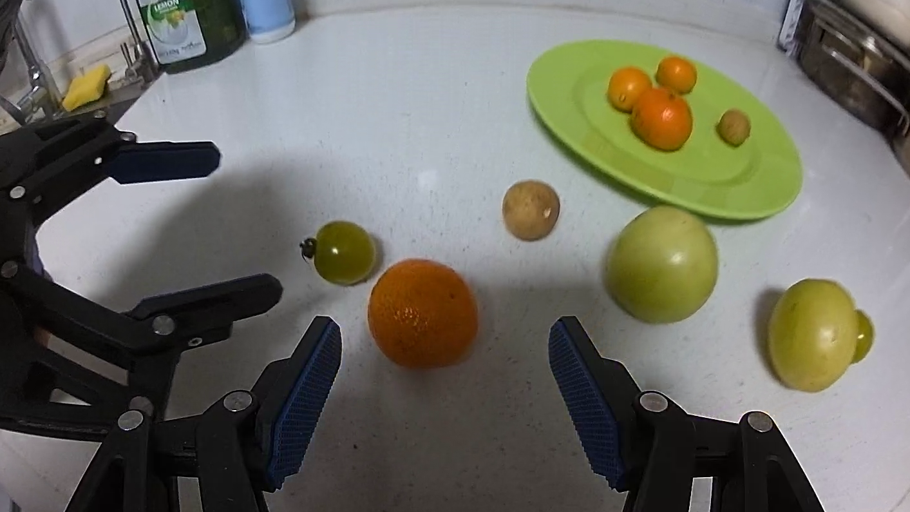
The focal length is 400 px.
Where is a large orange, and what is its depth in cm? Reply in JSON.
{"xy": [423, 313], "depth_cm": 12.9}
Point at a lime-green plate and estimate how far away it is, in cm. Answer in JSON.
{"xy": [752, 180], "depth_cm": 20.2}
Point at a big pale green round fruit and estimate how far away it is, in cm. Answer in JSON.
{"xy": [663, 261], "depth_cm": 13.5}
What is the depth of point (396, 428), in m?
0.132
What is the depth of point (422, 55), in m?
0.341
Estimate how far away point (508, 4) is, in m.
0.440
